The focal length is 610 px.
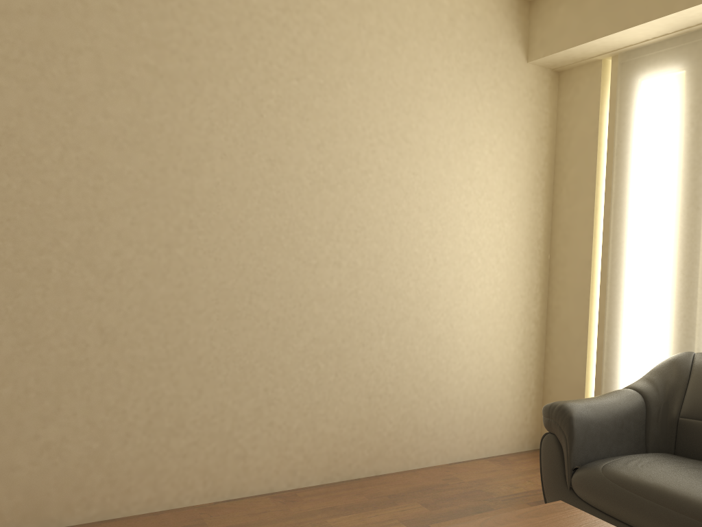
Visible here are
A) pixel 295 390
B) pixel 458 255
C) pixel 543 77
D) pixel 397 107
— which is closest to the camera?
pixel 295 390

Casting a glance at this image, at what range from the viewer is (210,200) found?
301 cm

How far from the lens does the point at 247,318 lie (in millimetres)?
3132

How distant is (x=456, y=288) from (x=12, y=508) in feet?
8.48

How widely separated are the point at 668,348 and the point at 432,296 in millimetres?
1342

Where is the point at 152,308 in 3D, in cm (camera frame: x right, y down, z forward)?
(-95, 21, 290)

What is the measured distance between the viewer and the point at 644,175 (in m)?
3.56

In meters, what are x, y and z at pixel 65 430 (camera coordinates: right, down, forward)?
(-1.28, 0.75, 2.73)

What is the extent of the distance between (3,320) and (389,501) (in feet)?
6.71

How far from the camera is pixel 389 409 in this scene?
3.58 m

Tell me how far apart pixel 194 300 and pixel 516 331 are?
2.18 m

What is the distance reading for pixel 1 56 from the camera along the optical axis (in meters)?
2.56

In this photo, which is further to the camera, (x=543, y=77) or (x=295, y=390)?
(x=543, y=77)

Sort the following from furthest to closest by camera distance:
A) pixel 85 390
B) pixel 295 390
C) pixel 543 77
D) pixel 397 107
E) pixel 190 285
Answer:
pixel 543 77, pixel 397 107, pixel 295 390, pixel 190 285, pixel 85 390

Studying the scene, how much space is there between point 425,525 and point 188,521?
1.12m

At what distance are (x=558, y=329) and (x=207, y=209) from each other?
2481mm

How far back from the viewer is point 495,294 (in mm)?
3959

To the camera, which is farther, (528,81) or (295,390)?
(528,81)

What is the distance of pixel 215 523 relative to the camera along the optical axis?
285 cm

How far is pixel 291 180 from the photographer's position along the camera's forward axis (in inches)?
127

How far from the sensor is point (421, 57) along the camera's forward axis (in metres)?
3.60

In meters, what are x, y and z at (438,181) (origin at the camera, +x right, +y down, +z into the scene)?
(0.53, -0.50, 3.70)
